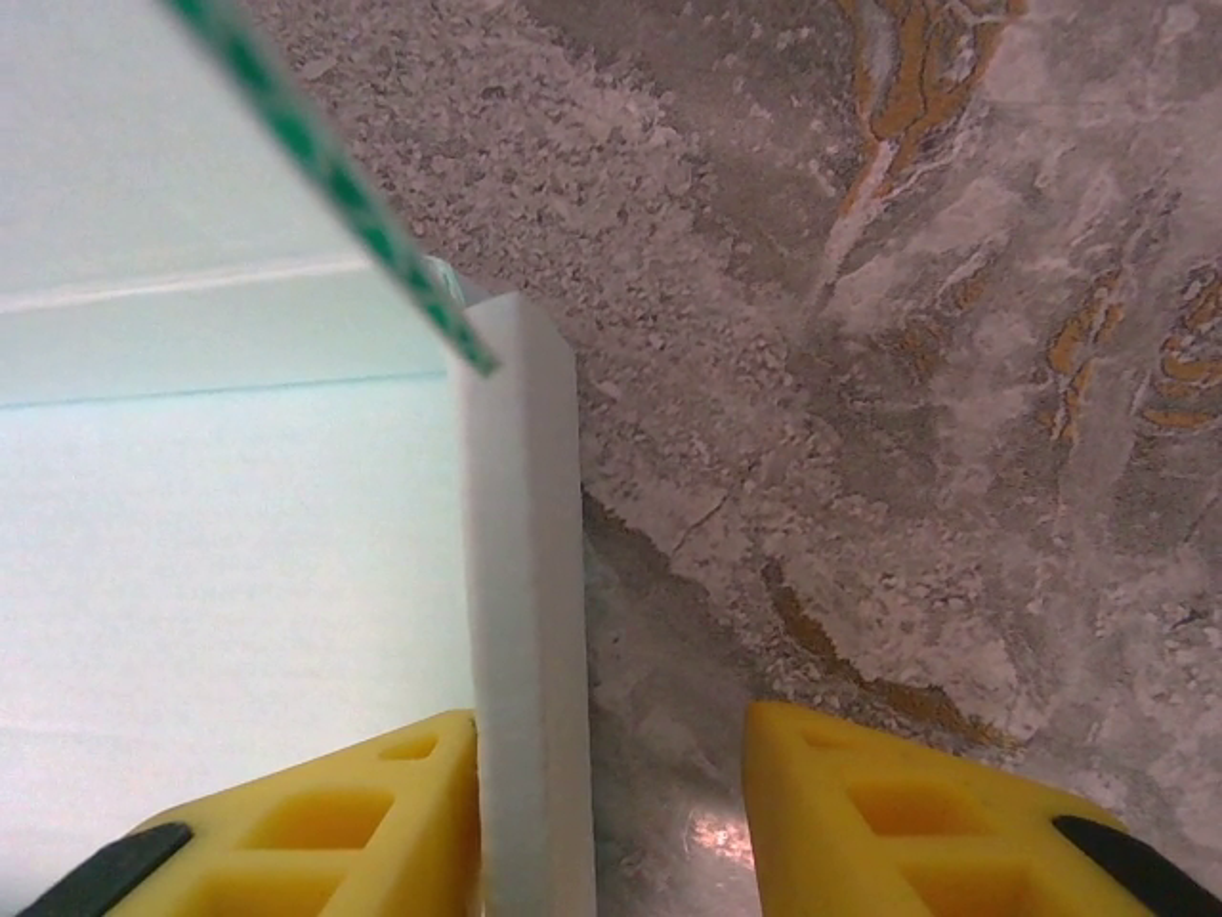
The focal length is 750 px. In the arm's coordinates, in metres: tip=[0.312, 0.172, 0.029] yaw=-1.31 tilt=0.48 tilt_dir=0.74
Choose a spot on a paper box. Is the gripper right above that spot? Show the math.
Paper box: pixel (291, 535)
Going straight down, the gripper lands at: (621, 741)
Error right in the image ≈ -0.055 m
Error up in the image ≈ 0.024 m
Image right, in the arm's axes = (cos(yaw), sin(yaw)) = (cos(-1.31), sin(-1.31)) = (0.258, -0.966)
Image up, in the arm's axes = (-sin(yaw), cos(yaw)) = (0.966, 0.258)
Move = error right × image right + error up × image up = -0.055 × (0.258, -0.966) + 0.024 × (0.966, 0.258) = (0.009, 0.059) m
New position = tip + move = (0.312, 0.172) + (0.009, 0.059) = (0.321, 0.231) m
Distance to move = √(0.009² + 0.059²) = 0.060 m
Lined up (within 0.02 m)? 0.060 ≥ 0.02, so no
